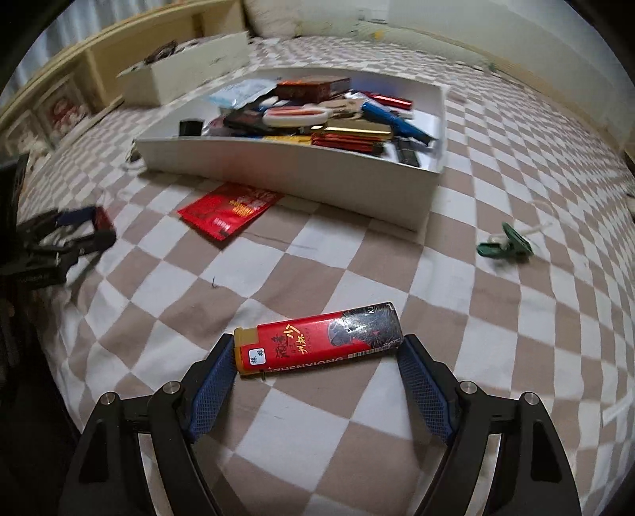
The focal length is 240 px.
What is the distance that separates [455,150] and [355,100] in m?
0.13

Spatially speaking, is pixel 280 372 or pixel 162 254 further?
pixel 162 254

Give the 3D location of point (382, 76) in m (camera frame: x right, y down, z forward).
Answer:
(0.091, -0.285, 0.262)

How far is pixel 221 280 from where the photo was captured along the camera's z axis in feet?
0.45

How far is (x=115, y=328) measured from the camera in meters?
0.12

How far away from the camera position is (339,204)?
165mm

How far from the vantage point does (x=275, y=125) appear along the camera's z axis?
0.546ft

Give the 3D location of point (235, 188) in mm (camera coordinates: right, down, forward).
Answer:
(-70, -70, 186)

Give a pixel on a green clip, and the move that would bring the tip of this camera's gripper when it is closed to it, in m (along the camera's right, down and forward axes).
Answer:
(504, 248), offset (0.131, -0.054, 0.009)

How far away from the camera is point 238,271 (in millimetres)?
141

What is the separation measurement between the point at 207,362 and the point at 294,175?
12.8cm

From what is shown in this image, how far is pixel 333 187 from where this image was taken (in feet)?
0.51

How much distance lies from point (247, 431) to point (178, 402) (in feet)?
0.14

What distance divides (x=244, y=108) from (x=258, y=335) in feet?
0.86

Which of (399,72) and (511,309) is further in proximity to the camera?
(399,72)

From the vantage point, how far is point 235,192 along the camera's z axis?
182 millimetres

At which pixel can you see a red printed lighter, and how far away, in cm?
(320, 343), 10.6 cm

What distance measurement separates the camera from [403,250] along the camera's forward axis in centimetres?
14.8

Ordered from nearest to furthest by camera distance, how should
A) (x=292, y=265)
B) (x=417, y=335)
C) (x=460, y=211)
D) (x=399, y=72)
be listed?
(x=417, y=335), (x=292, y=265), (x=460, y=211), (x=399, y=72)
